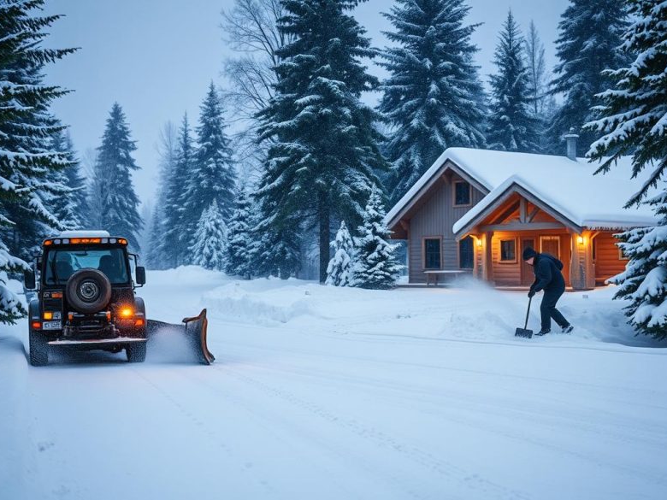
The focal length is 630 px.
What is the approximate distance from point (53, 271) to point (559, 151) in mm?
47291

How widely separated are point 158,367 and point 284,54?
24.0 meters

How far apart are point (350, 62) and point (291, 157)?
5.70m

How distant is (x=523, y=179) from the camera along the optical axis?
25.0 meters

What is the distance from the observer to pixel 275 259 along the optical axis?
44.8 metres

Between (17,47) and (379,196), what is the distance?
2027cm

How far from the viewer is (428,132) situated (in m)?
43.4

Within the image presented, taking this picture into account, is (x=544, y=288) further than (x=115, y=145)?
No

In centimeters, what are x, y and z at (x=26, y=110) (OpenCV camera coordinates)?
(-639, -290, 1314)

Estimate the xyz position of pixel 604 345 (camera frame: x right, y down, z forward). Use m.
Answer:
(5.26, 1.86, 12.21)

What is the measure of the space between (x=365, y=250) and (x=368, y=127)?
6.43 m

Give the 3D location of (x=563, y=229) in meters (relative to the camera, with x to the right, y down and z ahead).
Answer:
(9.41, -0.84, 25.66)

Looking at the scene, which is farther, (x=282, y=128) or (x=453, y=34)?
(x=453, y=34)

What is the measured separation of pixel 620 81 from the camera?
16032 mm

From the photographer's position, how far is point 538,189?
2442cm

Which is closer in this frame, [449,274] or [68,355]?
[68,355]

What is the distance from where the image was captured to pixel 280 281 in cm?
3564

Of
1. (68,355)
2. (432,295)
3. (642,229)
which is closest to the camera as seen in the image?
(68,355)

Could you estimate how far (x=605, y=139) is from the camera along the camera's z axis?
52.5ft

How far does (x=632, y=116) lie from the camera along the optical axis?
53.5ft

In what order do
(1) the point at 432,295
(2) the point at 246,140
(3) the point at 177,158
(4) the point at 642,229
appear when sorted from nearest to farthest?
(4) the point at 642,229 → (1) the point at 432,295 → (2) the point at 246,140 → (3) the point at 177,158

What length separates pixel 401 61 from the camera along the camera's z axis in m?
44.3

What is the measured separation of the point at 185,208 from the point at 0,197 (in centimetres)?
5573
